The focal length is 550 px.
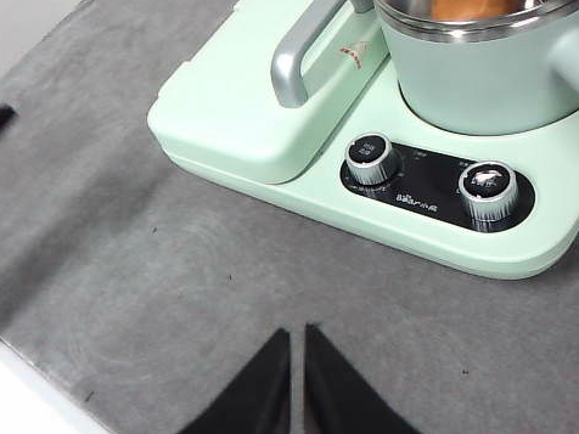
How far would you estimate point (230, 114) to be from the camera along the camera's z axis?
0.438 meters

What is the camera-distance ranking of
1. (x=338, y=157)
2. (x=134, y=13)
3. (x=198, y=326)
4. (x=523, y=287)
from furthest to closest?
1. (x=134, y=13)
2. (x=198, y=326)
3. (x=338, y=157)
4. (x=523, y=287)

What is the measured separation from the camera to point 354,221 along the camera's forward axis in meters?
0.381

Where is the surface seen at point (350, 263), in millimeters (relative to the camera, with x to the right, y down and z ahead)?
(47, 36, 420)

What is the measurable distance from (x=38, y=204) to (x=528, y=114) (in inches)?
19.94

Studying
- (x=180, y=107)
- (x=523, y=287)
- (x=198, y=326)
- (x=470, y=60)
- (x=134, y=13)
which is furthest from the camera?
(x=134, y=13)

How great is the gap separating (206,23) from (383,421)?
27.65 inches

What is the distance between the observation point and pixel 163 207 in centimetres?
53.7

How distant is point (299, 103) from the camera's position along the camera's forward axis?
1.338ft

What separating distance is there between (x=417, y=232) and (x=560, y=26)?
14.2 centimetres

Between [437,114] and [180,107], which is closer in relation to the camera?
[437,114]

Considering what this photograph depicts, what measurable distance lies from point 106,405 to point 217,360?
0.094m

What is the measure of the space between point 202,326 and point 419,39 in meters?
0.266

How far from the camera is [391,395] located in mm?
351

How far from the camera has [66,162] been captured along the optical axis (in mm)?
642

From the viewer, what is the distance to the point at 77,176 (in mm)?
617

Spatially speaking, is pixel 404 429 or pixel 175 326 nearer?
pixel 404 429

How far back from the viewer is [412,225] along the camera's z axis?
0.355 m

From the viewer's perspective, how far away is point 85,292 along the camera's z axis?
0.506 meters

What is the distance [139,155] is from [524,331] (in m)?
0.427

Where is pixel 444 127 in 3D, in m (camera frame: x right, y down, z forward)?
(0.110, -0.064, 0.387)

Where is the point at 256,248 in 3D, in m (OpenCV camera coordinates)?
(-0.028, 0.027, 0.463)
